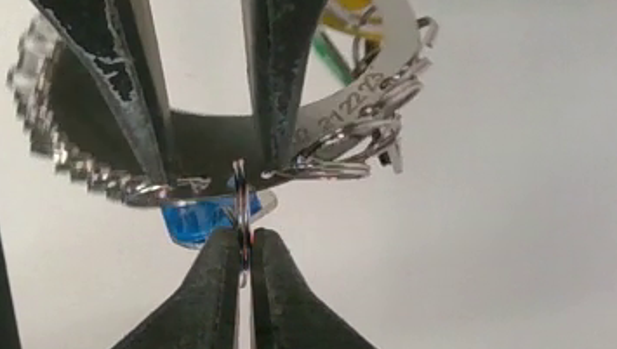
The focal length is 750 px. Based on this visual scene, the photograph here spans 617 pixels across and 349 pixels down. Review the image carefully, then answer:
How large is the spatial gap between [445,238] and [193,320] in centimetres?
37.3

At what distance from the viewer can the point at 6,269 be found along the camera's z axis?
1.289ft

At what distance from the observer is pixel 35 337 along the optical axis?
41.2cm

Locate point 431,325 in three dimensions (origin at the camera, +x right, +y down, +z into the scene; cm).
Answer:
(7.8, 9.7, 48.8)

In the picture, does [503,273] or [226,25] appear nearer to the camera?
[226,25]

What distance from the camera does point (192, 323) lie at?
94 mm

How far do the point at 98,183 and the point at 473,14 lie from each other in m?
0.269

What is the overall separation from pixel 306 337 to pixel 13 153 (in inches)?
11.97

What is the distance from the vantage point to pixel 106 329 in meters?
0.422

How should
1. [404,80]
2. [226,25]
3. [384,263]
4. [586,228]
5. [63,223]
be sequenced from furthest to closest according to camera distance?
[586,228], [384,263], [63,223], [226,25], [404,80]

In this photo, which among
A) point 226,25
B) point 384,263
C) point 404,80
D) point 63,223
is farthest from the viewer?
point 384,263

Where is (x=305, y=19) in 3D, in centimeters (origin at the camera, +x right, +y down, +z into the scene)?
(-0.1, -2.3, 11.3)

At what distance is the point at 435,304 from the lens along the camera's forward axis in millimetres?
479

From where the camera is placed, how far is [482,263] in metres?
0.472

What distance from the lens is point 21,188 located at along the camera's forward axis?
14.41 inches

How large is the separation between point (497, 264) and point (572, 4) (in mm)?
166

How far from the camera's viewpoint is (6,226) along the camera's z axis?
374mm

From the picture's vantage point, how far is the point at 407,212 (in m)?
0.437

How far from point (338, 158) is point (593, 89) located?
12.24 inches

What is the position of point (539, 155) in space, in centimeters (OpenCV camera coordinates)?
(13.3, -1.1, 44.3)

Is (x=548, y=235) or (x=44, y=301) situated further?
(x=548, y=235)

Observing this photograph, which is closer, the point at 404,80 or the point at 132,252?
the point at 404,80
